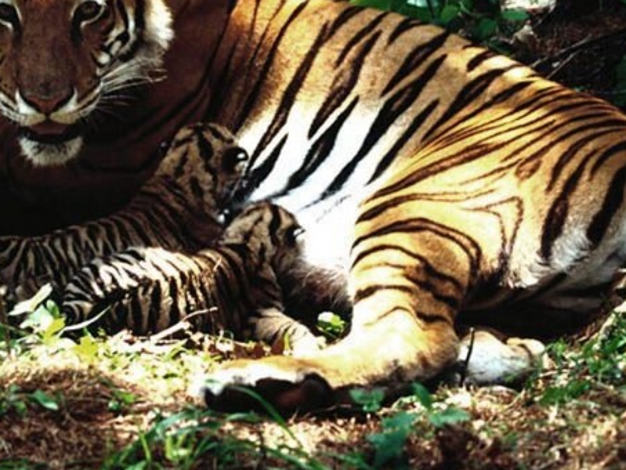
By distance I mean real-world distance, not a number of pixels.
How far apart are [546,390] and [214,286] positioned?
1281 mm

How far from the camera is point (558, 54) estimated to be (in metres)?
5.93

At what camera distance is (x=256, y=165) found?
5404mm

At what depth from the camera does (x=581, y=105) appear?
497 cm

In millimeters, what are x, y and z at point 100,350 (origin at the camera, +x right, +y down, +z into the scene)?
(-622, 338, 4196)

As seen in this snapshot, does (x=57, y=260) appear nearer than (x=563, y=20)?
Yes

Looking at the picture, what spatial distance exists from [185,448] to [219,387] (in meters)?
0.32

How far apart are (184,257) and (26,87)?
2.63 ft

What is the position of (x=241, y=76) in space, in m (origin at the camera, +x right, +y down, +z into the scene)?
(-0.27, -0.60, 5.47)

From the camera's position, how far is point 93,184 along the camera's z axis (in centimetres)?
531

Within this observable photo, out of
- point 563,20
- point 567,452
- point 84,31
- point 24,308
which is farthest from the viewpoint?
point 563,20

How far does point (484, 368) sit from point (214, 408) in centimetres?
90

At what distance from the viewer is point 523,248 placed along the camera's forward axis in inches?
177

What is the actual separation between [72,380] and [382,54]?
2.08 metres

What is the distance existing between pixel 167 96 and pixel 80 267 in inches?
37.4

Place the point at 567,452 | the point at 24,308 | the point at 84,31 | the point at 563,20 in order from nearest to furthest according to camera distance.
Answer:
the point at 567,452, the point at 24,308, the point at 84,31, the point at 563,20

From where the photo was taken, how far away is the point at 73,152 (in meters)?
5.12

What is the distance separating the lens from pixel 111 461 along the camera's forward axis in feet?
10.8

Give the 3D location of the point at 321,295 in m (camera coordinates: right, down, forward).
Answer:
(0.03, 0.21, 5.09)

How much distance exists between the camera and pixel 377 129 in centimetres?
524

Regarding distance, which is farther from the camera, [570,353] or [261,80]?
[261,80]

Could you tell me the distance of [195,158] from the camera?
5124 millimetres

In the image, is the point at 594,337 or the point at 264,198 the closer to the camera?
the point at 594,337
